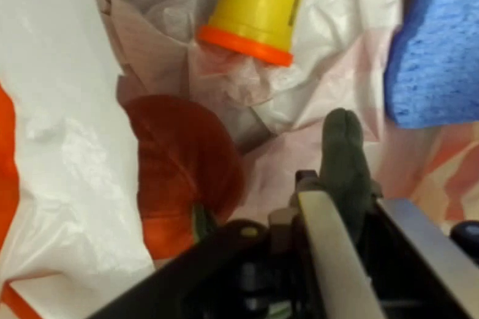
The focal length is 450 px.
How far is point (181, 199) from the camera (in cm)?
23.0
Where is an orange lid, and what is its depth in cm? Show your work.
Position in the image: (215, 36)
Opposite edges: (199, 30), (291, 61)
Apparent size = √((291 − 199)² + (61 − 30)²) = 97 px
Actual size ≈ 5.0 cm
Distance = focal length × actual size ÷ apparent size = 450 × 5.0 ÷ 97 = 23.2 cm
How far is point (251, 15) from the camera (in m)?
0.218
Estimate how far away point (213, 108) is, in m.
0.268
